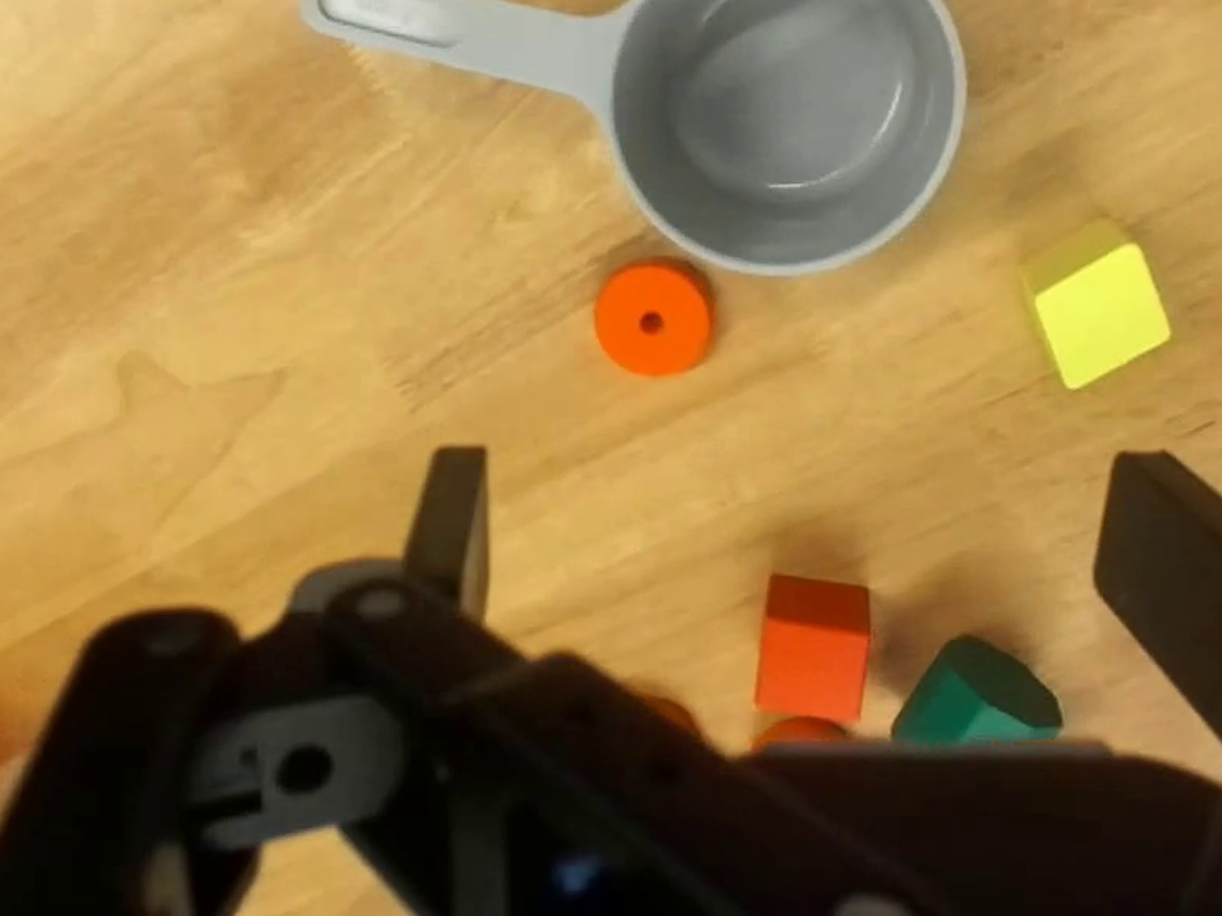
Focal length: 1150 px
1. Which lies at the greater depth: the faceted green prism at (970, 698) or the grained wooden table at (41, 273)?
the grained wooden table
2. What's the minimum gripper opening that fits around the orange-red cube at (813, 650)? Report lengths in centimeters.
3.3cm
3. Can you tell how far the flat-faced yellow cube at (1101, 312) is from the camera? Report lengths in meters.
0.299m
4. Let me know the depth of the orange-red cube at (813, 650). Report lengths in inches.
13.9in
